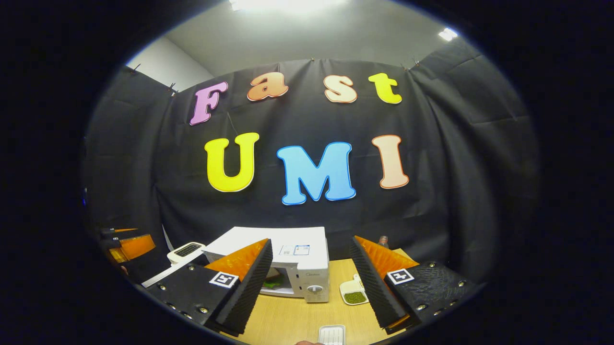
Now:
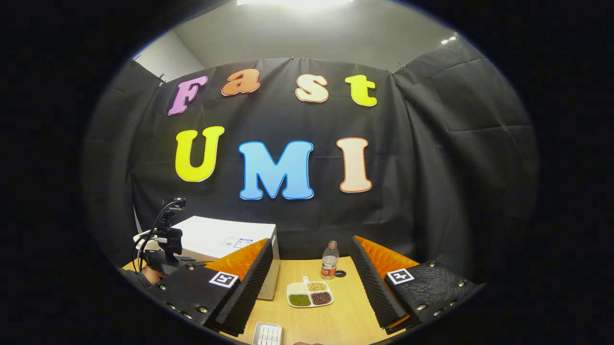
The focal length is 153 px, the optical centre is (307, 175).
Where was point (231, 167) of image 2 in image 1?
[271, 174]
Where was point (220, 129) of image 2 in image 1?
[255, 135]
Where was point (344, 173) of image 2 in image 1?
[382, 170]
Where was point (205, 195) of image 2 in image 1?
[242, 205]
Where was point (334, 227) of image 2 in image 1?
[377, 224]
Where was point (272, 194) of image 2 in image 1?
[316, 197]
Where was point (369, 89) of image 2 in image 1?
[392, 86]
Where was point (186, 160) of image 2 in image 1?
[220, 170]
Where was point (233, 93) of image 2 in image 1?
[261, 98]
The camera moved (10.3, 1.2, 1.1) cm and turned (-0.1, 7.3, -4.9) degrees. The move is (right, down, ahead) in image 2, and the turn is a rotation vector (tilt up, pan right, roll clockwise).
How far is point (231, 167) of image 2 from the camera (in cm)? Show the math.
Match in image 1: (271, 174)
Lens distortion: too large to triangulate
Depth ~ 64.3 cm
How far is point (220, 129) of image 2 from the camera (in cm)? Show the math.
Match in image 1: (255, 135)
Lens distortion: too large to triangulate
Depth ~ 62.6 cm
